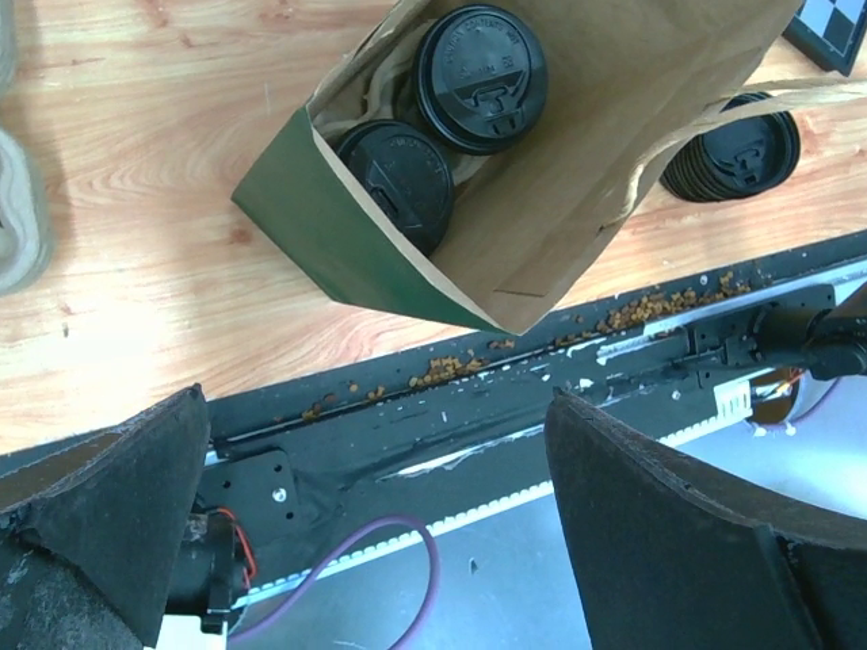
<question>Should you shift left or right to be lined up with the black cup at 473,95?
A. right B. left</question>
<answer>A</answer>
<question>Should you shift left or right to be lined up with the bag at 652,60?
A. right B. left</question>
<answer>A</answer>
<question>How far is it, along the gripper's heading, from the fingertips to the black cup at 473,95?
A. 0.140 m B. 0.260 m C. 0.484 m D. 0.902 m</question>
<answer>B</answer>
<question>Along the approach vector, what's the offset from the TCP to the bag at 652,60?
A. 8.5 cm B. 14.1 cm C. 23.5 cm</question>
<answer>C</answer>
